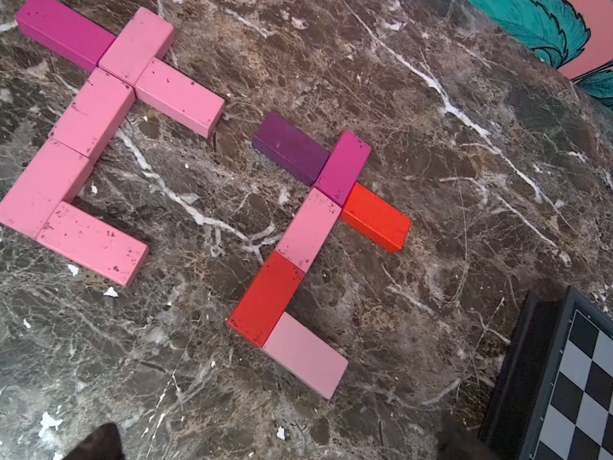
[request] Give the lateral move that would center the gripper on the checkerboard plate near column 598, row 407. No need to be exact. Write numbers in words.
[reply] right: twenty-six centimetres
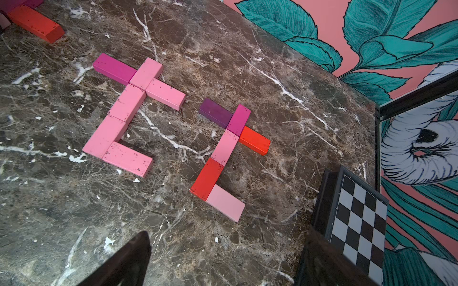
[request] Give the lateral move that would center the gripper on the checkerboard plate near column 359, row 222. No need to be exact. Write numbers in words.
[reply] right: twenty-four centimetres
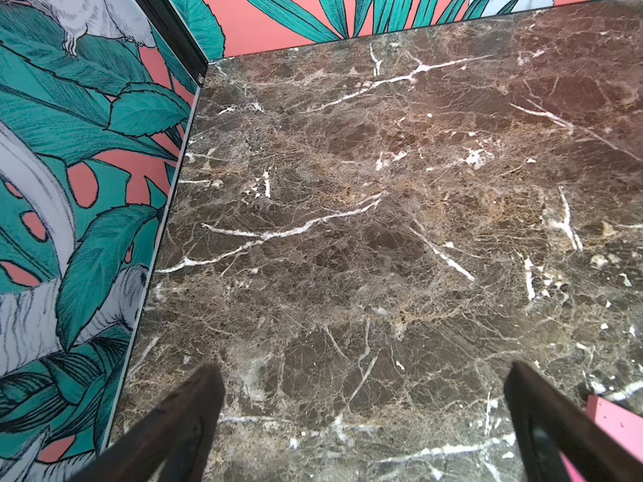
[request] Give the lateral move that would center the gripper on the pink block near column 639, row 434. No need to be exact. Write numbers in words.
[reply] right: twenty-one centimetres
